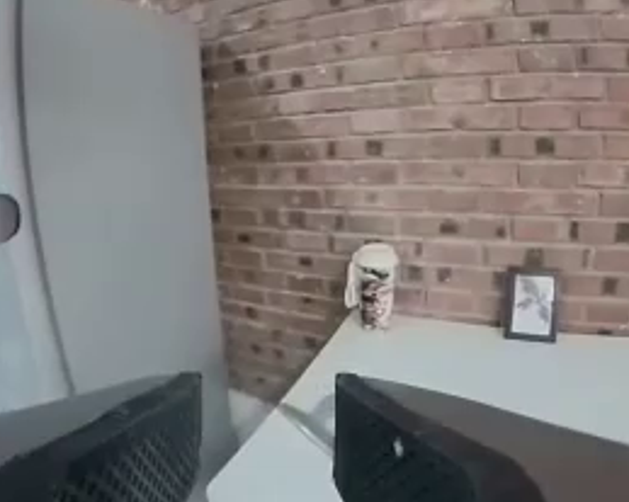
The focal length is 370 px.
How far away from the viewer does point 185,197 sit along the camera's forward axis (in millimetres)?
844

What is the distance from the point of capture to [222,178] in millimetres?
979

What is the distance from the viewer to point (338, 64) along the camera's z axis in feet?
2.528

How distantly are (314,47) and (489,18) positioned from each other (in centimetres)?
38.9

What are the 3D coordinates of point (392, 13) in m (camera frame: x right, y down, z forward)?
(0.182, -0.506, 0.695)

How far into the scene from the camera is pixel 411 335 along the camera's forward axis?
0.805 m

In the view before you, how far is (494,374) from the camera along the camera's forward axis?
653mm

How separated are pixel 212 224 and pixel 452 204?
2.132ft

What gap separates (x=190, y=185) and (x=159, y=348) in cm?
40.1

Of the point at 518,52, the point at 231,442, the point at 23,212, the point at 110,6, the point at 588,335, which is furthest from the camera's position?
the point at 231,442

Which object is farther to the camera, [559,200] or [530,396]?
[559,200]

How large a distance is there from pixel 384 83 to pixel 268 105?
294 mm

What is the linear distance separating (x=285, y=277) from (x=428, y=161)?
1.558 ft

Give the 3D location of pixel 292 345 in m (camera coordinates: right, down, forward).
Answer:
(-0.059, 0.273, 1.052)

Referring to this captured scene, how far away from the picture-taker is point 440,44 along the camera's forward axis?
0.684 metres

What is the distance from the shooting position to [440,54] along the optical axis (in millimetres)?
690

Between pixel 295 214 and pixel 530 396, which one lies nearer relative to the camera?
pixel 530 396

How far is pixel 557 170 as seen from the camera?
67.9cm

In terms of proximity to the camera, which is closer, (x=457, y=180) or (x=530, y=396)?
(x=530, y=396)

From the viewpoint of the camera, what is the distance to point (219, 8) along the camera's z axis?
0.826 metres

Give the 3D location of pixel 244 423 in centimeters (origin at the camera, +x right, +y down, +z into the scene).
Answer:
(-22.3, 58.4, 117.9)

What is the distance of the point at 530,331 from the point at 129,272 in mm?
845

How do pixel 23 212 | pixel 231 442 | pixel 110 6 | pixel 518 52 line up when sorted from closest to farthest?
pixel 23 212 → pixel 110 6 → pixel 518 52 → pixel 231 442
